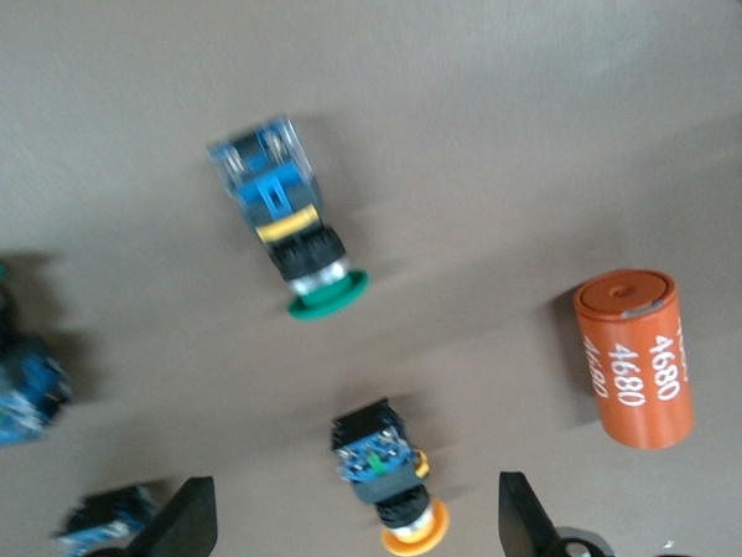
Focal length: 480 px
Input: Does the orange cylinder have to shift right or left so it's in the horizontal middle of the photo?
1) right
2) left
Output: 2)
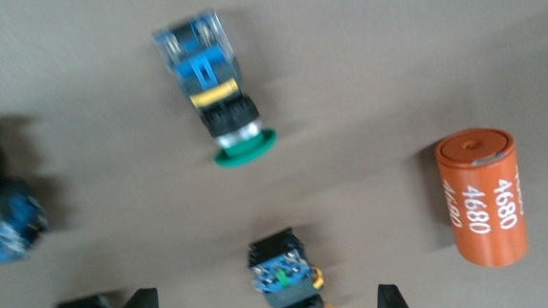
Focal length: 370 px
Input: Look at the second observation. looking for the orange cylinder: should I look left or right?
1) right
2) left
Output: 1)
